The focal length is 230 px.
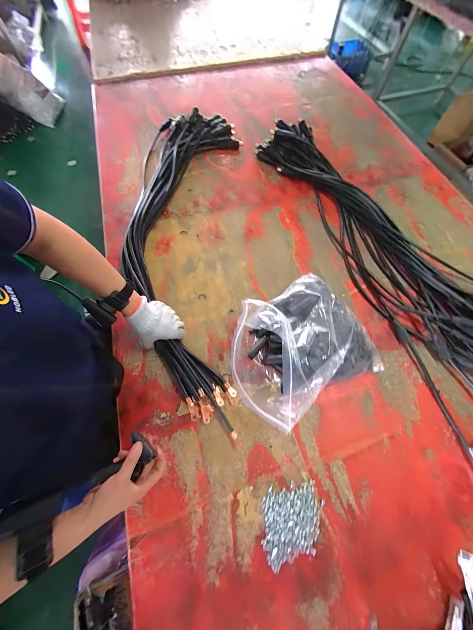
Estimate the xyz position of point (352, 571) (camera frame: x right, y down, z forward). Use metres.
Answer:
(0.212, 0.470, 0.413)

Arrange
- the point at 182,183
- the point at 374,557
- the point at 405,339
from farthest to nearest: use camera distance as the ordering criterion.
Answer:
the point at 182,183 → the point at 405,339 → the point at 374,557

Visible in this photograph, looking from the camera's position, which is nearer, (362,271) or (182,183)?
(362,271)

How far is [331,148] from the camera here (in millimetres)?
929

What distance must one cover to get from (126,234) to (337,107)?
1109 millimetres

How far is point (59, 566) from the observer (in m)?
0.966

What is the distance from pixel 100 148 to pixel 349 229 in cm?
99.5

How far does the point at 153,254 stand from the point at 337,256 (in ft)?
1.848

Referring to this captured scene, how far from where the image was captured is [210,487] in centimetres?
45.6

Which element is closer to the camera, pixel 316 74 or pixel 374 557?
pixel 374 557

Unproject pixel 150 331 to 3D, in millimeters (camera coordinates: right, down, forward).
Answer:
(-188, 37, 493)

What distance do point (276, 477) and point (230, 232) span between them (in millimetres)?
663

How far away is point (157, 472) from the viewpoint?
410 millimetres

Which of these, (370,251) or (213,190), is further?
(213,190)

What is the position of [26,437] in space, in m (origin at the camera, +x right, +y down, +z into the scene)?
(-0.322, 0.189, 0.346)

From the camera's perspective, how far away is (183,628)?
0.372 metres

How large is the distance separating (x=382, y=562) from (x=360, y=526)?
0.182 feet

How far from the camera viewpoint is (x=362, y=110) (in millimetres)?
997

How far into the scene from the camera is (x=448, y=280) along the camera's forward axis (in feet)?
2.107

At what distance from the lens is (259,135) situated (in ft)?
3.387

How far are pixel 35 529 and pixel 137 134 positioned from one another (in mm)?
1235

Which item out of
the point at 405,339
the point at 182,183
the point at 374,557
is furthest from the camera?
the point at 182,183

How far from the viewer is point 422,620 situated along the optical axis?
386 mm
